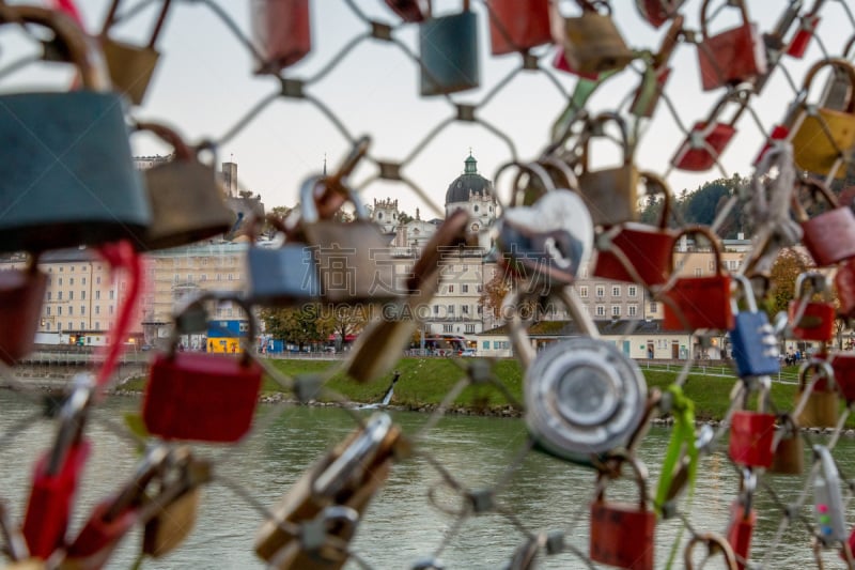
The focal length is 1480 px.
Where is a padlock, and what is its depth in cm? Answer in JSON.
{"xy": [58, 475], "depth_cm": 52.7}
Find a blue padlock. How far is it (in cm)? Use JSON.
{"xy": [752, 337], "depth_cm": 82.3}
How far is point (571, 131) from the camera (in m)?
0.764
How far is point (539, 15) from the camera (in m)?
0.706
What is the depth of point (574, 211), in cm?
68.0
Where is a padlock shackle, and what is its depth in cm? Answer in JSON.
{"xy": [169, 139], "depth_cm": 58.8}
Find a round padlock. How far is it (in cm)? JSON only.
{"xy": [583, 398], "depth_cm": 66.5}
